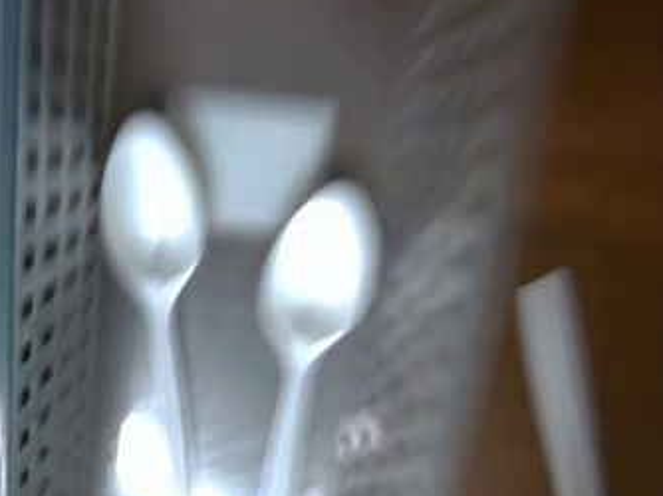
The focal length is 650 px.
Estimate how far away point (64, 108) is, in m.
0.186
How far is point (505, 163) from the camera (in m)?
0.237
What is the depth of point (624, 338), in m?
0.255
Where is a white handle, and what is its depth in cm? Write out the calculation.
Pixel: (550, 330)
Edges: (532, 398), (587, 389)
Span in the image = √((587 - 532)² + (398 - 389)²) = 56 px
Actual span ≈ 2.2 cm
Distance from the camera = focal length × actual span / span in the image = 650 × 2.2 / 56 = 25.5 cm
